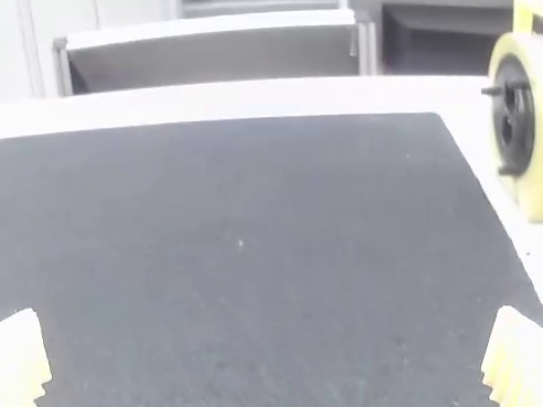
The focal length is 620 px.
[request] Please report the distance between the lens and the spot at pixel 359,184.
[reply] The camera is 65 centimeters from the spot at pixel 359,184.
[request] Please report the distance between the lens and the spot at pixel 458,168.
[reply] The camera is 68 centimeters from the spot at pixel 458,168.
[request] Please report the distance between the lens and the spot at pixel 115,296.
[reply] The camera is 48 centimeters from the spot at pixel 115,296.
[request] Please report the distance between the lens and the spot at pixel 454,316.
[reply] The camera is 43 centimeters from the spot at pixel 454,316.
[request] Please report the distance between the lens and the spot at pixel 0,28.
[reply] The camera is 359 centimeters from the spot at pixel 0,28.
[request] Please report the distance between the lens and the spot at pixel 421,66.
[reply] The camera is 305 centimeters from the spot at pixel 421,66.
